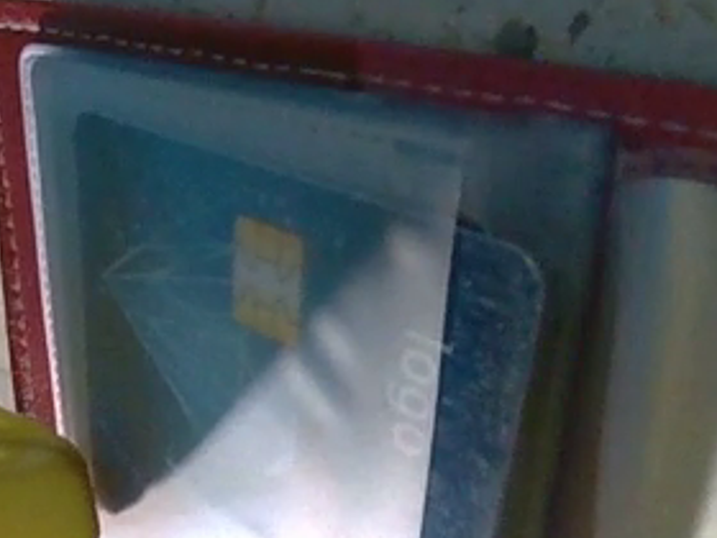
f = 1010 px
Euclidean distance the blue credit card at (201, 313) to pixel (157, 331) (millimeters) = 8
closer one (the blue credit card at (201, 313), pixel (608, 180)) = pixel (608, 180)
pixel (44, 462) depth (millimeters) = 110
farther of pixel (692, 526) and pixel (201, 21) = pixel (201, 21)
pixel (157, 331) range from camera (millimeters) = 107
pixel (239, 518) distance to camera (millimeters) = 107
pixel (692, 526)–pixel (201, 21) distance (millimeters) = 68
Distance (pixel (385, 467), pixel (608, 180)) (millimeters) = 31
